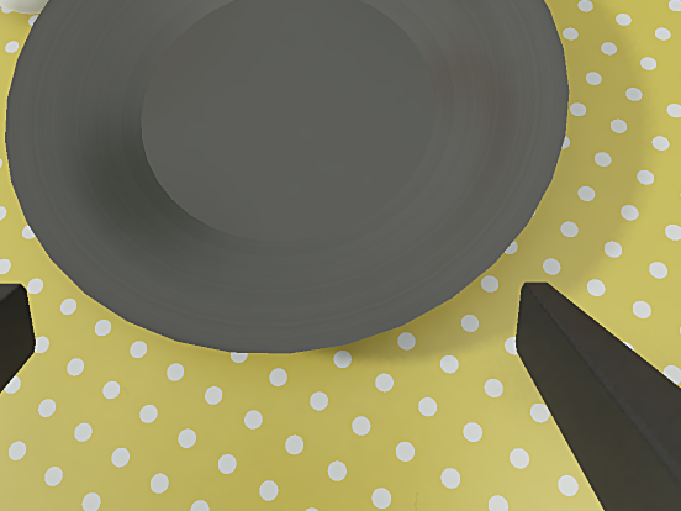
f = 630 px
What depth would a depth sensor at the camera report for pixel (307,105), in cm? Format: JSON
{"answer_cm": 21.3}
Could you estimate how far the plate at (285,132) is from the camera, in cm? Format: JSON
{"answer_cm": 20.9}
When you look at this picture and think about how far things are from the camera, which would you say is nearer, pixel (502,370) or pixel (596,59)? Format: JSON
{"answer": "pixel (502,370)"}
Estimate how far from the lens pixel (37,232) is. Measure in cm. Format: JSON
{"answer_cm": 18.3}
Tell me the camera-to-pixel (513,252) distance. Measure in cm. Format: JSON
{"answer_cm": 19.6}
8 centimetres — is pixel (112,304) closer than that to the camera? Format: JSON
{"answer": false}
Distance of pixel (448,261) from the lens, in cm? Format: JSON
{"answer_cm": 17.7}
